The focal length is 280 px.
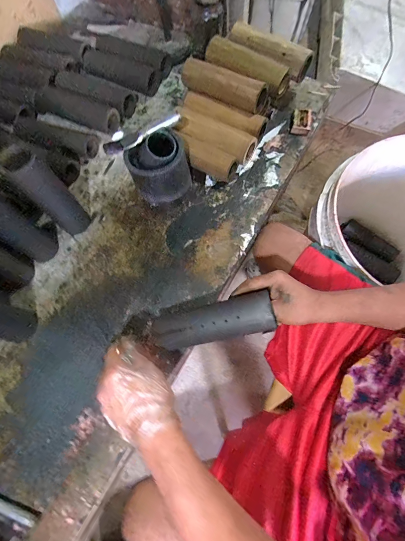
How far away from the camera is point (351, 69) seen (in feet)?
2.566

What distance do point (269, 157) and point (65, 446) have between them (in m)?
0.613

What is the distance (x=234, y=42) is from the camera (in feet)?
1.822

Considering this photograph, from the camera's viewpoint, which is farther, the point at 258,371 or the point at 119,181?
the point at 258,371

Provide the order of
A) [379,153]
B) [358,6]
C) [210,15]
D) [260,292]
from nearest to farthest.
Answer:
1. [260,292]
2. [210,15]
3. [379,153]
4. [358,6]

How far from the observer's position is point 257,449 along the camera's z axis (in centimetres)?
47.9

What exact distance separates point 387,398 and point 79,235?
550 mm

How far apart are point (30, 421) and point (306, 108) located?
30.39 inches

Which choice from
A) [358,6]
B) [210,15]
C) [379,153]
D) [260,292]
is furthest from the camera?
[358,6]

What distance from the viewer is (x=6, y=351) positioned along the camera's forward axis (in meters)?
0.467

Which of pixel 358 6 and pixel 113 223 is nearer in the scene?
pixel 113 223

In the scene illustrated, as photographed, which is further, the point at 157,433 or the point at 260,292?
the point at 260,292

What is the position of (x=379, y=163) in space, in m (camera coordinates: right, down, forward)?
(0.431, -0.261, 0.683)

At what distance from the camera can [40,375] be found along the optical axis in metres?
0.454

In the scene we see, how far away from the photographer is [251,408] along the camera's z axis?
2.912 ft

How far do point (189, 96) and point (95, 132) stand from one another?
21.3 centimetres

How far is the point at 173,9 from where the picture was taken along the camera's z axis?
0.637 m

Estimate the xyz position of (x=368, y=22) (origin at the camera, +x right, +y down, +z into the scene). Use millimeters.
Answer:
(468, -697, 788)

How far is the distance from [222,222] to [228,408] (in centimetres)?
64.0

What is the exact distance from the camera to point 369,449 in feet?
0.998

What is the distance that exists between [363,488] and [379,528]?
0.142 ft

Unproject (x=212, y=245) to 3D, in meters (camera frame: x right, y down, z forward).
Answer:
(0.019, -0.045, 0.512)

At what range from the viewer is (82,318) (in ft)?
1.576
